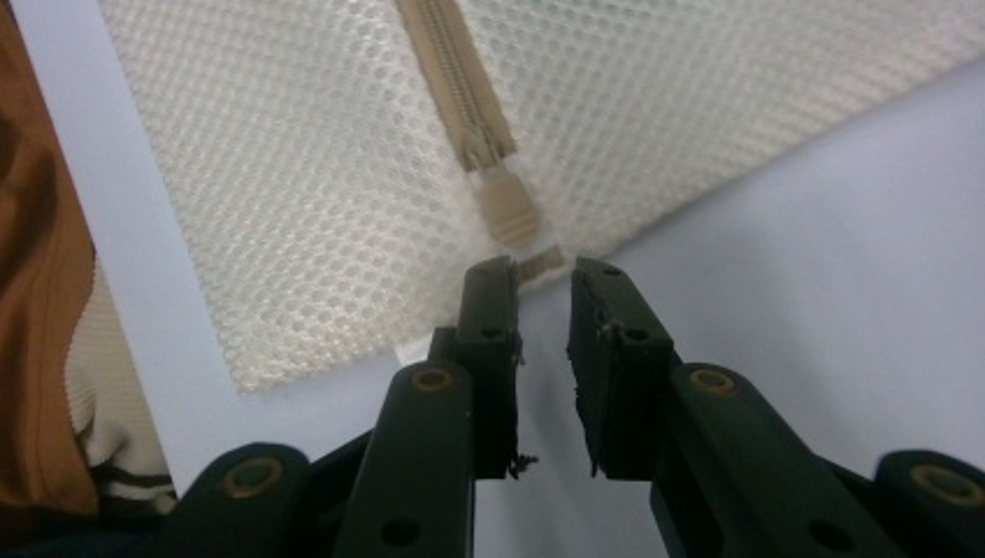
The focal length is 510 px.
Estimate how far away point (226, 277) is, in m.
0.135
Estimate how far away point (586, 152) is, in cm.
13.5
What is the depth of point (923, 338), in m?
0.135
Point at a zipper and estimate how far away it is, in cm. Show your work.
Pixel: (477, 126)
Opposite edges: (454, 144), (505, 123)
Size in the image = √((505 − 454)² + (144 − 123)²) = 55 px
Physical size ≈ 1.5 cm
Depth = focal length × physical size ÷ size in the image = 510 × 1.5 ÷ 55 = 13.9 cm
